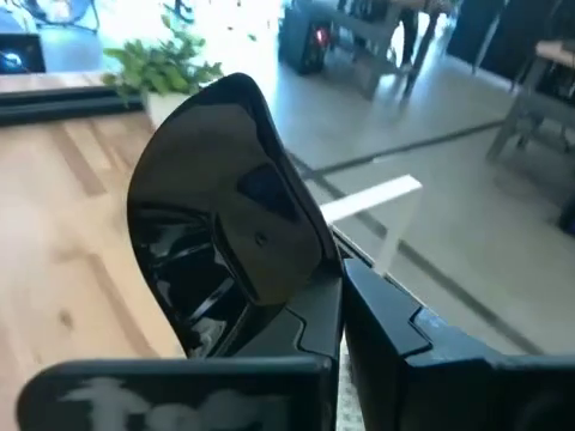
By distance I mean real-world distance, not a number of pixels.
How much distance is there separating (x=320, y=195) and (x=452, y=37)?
11.278ft

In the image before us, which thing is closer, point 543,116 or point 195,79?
point 195,79

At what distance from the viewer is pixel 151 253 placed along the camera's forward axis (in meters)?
0.144

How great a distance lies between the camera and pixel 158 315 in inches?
14.65

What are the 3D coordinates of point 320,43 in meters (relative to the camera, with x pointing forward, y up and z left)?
(3.456, 1.533, -0.298)

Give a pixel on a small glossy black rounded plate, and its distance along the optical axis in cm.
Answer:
(235, 205), 12.5 cm

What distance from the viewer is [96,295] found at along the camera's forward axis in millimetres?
380

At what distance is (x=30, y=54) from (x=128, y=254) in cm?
196.8

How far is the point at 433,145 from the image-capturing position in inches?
114.29

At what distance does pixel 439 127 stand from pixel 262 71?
159.5 centimetres

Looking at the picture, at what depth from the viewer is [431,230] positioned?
6.684ft

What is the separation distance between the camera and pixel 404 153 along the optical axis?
2.692 m

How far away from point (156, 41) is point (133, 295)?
38.3cm

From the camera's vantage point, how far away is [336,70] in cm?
370.4

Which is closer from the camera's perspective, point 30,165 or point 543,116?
point 30,165

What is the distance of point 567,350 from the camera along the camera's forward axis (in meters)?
1.530

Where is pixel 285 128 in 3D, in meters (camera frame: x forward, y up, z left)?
(2.665, 0.591, 0.008)
